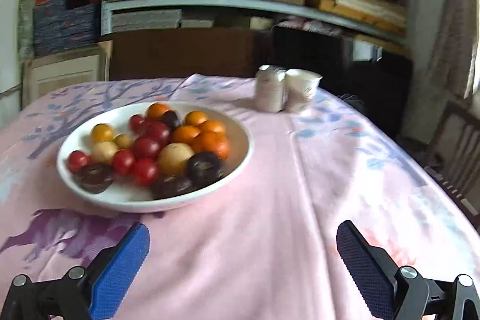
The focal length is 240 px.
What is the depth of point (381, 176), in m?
0.301
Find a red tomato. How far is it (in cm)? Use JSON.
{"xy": [143, 170], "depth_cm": 23.1}
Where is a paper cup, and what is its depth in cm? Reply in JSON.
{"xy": [302, 83], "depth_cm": 44.5}
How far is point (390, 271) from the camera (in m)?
0.065
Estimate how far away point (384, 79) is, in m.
1.190
